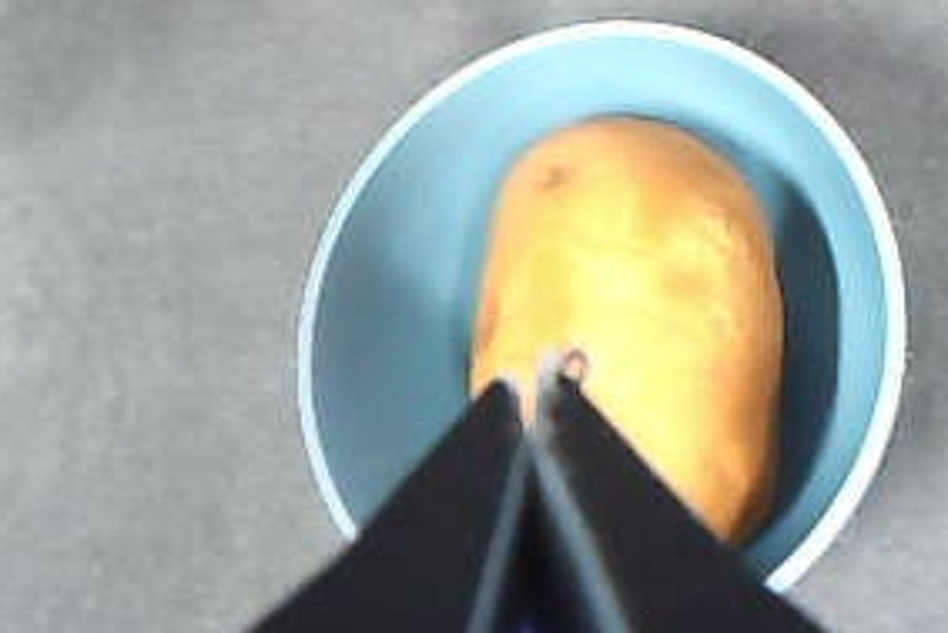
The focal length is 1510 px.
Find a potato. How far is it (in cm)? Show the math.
Position in the image: (624, 299)
Edges: (481, 298), (782, 344)
Apparent size = √((782 − 481)² + (344 − 298)²) = 304 px
Real size ≈ 5.7 cm
Depth = focal length × real size / apparent size = 1510 × 5.7 / 304 = 28.3 cm
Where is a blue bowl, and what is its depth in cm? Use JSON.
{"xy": [383, 326], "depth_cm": 32.0}
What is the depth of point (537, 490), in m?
0.11
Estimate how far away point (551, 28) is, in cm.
36.9
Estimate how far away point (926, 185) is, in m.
0.32
